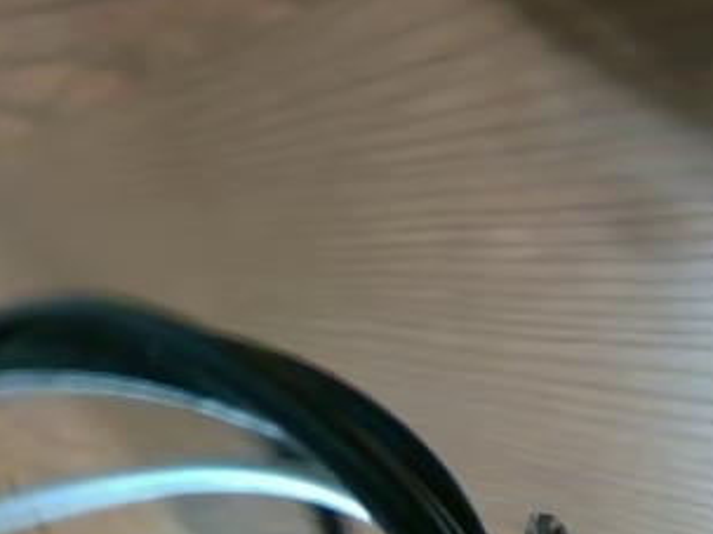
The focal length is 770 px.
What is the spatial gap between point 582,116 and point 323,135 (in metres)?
0.071

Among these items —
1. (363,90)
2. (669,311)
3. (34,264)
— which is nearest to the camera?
(669,311)

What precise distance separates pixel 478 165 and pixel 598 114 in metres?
0.031

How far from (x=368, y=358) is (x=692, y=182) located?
4.56 inches

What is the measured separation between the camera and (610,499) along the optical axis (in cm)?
16.6

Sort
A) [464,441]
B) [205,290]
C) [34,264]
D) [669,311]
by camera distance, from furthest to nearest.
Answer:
[34,264] > [205,290] > [464,441] > [669,311]

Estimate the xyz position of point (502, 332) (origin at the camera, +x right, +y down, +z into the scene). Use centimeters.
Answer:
(3.3, 1.5, 16.7)

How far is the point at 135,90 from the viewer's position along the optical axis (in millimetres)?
237

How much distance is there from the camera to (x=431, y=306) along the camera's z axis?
0.595 feet

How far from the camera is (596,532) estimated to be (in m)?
0.175

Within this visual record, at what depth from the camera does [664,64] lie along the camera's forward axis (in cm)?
11.2

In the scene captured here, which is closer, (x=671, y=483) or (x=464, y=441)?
(x=671, y=483)

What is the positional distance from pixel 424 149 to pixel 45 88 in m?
0.176

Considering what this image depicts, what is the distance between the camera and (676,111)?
114mm

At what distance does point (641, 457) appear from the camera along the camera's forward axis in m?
0.152

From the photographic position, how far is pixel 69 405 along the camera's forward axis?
51.1cm

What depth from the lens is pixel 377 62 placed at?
15.8 centimetres

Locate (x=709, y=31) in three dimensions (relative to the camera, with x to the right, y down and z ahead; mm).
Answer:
(50, -34, 104)

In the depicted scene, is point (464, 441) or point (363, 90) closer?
point (363, 90)

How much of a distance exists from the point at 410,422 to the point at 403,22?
4.37 inches

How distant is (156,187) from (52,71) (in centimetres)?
5.4

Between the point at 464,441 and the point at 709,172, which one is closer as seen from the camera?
the point at 709,172

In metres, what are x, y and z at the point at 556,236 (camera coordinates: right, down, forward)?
(0.038, -0.006, 0.143)
